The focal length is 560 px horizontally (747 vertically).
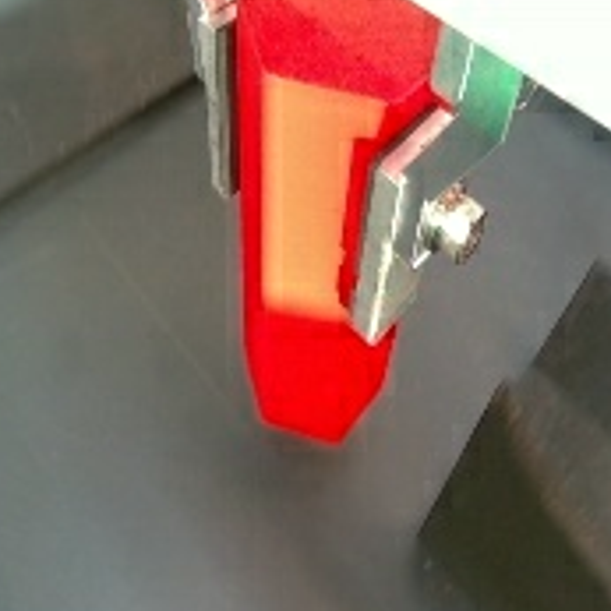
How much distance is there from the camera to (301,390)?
16.7 centimetres

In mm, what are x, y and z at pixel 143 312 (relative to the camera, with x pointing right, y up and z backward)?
(-71, -2, -238)

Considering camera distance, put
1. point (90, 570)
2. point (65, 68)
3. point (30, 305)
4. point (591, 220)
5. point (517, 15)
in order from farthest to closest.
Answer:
point (591, 220) → point (65, 68) → point (30, 305) → point (90, 570) → point (517, 15)

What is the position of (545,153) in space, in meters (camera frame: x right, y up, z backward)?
(0.130, 0.062, -0.311)

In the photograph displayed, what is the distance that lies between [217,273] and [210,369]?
0.039 meters

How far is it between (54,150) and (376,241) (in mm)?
208

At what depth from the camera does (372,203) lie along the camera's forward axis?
11.1cm

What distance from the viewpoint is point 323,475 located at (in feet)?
0.691

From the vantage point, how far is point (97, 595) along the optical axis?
0.596ft

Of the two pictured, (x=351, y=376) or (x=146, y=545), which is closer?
(x=351, y=376)

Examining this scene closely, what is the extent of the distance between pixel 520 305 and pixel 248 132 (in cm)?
17.4

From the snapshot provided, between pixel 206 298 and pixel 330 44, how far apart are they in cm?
14.0

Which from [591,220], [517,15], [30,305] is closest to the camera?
[517,15]

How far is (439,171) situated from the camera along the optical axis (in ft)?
0.353

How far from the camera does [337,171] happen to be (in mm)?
119

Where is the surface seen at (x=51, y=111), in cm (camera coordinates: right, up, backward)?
(-12.3, 7.0, -26.3)

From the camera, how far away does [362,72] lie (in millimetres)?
114

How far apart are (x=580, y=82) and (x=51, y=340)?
0.695ft

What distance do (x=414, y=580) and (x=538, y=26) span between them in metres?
0.157

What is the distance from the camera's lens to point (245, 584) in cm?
18.8

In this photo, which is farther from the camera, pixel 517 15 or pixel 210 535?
pixel 210 535

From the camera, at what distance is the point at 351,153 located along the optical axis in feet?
0.381

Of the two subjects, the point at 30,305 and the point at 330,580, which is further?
the point at 30,305
